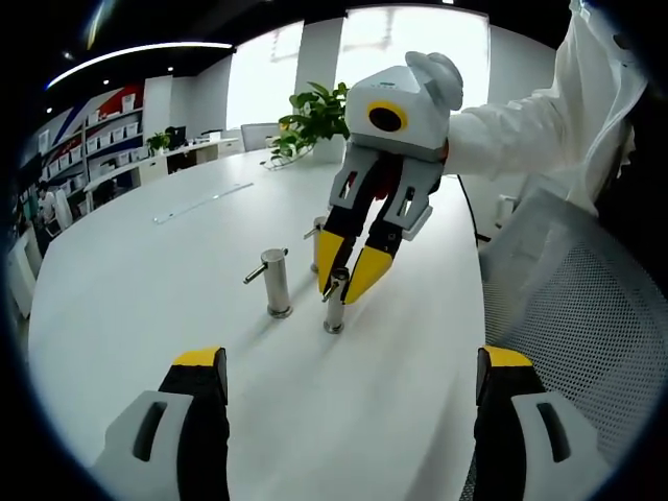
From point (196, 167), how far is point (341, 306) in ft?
3.41

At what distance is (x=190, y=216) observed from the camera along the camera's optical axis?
36.2 cm

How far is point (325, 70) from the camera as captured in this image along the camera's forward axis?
207.0 centimetres

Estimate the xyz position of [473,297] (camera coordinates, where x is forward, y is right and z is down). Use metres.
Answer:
(0.246, 0.158, 0.055)

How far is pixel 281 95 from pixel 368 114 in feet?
11.52

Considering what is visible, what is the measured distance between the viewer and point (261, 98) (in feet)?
8.90

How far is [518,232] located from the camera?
0.27 meters

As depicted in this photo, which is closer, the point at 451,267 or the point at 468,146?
the point at 468,146

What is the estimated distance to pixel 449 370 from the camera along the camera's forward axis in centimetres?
16.3

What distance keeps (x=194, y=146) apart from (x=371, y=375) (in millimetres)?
3457

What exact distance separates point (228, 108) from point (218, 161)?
3535 millimetres

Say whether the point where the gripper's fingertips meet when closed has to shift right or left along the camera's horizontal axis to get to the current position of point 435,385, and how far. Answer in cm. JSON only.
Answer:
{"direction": "right", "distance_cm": 6.8}

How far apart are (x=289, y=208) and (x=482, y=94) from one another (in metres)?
2.47

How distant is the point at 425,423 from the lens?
0.12 meters

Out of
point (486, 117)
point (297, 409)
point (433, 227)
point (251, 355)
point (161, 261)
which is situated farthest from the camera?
point (433, 227)

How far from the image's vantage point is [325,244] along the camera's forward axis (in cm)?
16.9

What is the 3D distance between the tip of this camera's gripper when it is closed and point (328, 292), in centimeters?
6.0

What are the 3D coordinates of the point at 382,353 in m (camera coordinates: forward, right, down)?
(0.178, 0.029, 0.085)

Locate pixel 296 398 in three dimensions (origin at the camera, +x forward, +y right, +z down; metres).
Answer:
(0.135, -0.039, 0.105)

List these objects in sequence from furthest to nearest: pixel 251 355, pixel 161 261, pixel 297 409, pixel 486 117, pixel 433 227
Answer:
pixel 433 227, pixel 161 261, pixel 486 117, pixel 251 355, pixel 297 409

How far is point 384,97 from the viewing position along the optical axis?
110 mm

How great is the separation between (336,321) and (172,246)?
29.4cm

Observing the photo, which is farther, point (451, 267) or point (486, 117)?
point (451, 267)

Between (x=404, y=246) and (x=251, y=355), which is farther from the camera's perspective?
(x=404, y=246)

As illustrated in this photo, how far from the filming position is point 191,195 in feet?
1.53

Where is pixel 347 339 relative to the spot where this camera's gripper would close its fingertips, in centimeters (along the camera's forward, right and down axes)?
(7.1, -0.5, 1.7)

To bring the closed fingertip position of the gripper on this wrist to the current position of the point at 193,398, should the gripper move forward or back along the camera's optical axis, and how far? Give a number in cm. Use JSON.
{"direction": "back", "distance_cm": 6.2}
